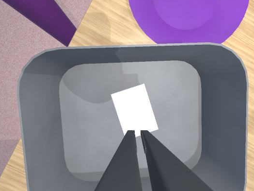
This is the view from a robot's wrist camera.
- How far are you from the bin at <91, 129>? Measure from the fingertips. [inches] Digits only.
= 4.5
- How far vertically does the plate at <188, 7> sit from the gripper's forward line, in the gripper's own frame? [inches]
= up: 6.3
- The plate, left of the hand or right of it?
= right
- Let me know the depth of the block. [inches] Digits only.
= 6.1
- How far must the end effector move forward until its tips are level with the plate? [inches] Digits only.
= 4.5
